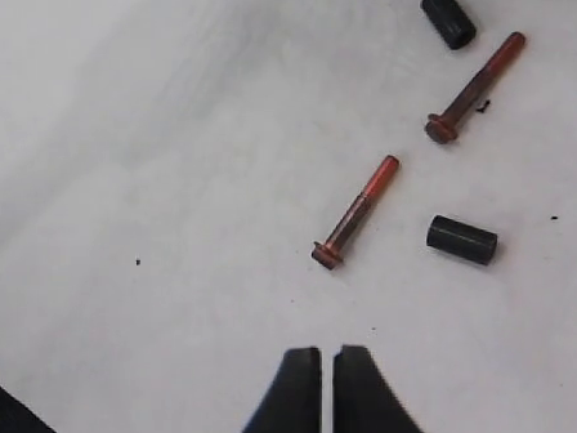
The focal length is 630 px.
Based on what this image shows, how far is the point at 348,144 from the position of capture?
1.271ft

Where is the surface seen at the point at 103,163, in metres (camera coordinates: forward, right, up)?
(0.455, -0.131, 0.038)

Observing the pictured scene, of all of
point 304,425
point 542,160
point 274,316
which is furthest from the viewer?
point 274,316

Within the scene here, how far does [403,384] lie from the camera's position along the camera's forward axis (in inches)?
13.75

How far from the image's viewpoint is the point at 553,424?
0.32m

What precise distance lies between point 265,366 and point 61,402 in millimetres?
149

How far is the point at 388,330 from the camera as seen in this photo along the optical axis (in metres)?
0.36

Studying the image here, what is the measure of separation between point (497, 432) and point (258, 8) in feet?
0.99

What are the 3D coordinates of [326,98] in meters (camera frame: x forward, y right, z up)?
(0.399, 0.024, 0.075)

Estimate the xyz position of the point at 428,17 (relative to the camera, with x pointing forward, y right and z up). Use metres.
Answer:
(0.374, 0.084, 0.120)

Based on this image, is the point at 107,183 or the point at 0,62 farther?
the point at 0,62

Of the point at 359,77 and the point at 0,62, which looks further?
the point at 0,62

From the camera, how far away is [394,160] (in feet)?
1.20

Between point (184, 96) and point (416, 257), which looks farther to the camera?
point (184, 96)

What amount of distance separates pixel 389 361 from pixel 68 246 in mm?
240

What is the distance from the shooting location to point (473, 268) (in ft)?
1.14

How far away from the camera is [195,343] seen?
15.87 inches

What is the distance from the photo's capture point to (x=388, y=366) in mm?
354

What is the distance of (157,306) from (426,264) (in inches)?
6.97

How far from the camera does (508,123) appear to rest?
35.3 cm

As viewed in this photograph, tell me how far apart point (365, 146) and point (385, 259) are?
71 mm

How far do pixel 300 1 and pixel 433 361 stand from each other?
0.804 feet

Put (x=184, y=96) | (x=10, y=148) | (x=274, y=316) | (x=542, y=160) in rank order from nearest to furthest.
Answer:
(x=542, y=160) → (x=274, y=316) → (x=184, y=96) → (x=10, y=148)
